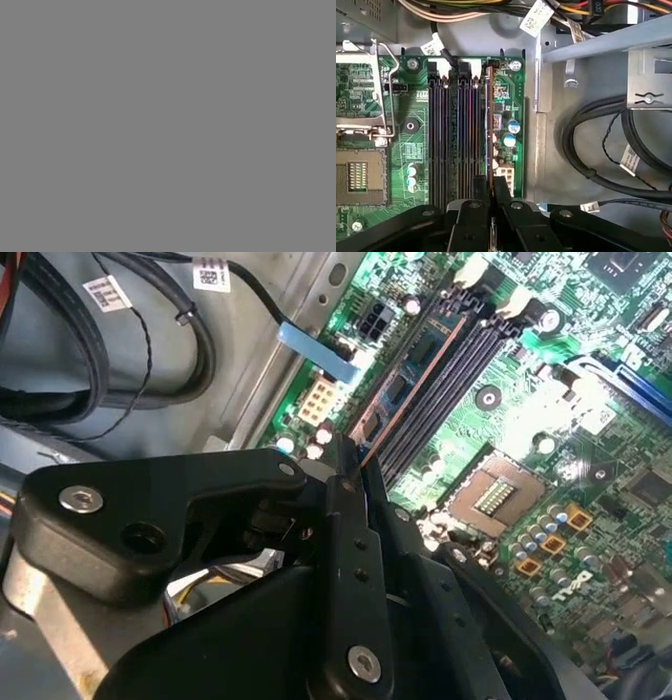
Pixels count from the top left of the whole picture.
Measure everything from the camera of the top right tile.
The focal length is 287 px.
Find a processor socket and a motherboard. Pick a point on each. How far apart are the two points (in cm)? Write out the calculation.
Processor socket: pixel (354, 172), depth ≈ 20.2 cm
Motherboard: pixel (412, 136), depth ≈ 20.2 cm
Offset across the image ≈ 4.8 cm
Depth offset = 20.2 - 20.2 = 0.0 cm
Total distance = √(offset across the image² + depth offset²) = √(4.8² + 0.0²) = 4.8 cm
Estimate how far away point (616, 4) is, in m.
0.185
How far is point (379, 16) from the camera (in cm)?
16.6
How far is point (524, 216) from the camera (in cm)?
10.7
